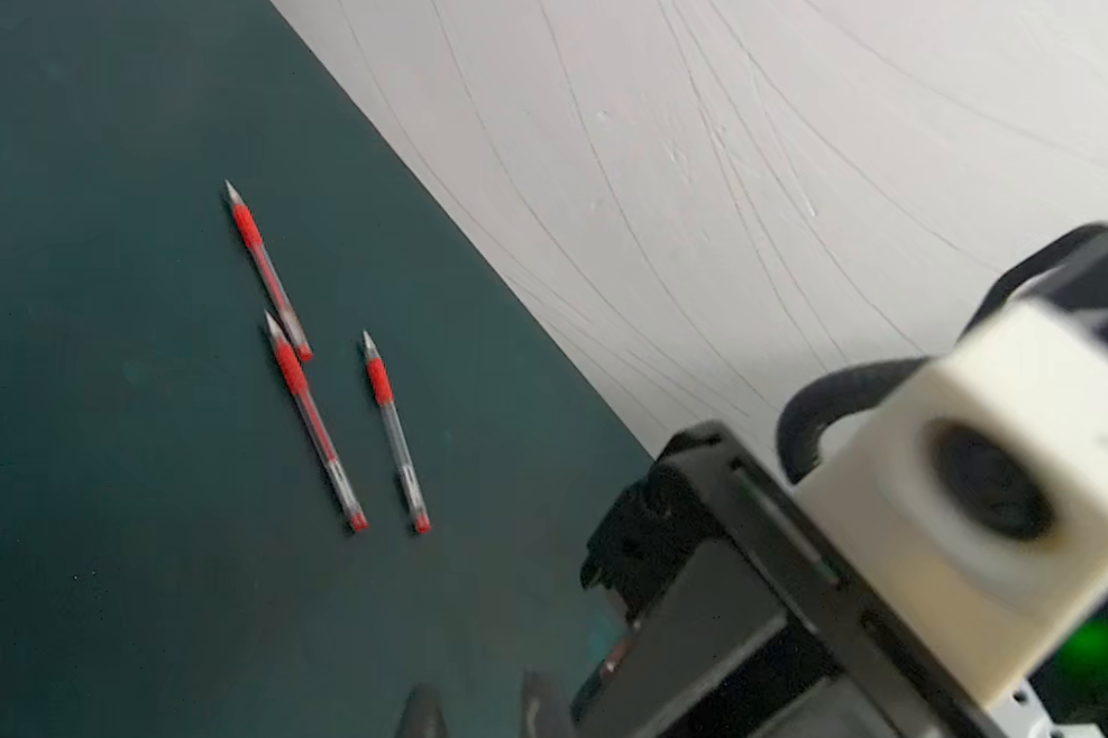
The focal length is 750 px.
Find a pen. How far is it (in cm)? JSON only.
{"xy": [378, 375], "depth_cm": 48.0}
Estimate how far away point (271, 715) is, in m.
0.311
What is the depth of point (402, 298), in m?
0.563
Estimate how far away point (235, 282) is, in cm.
45.9
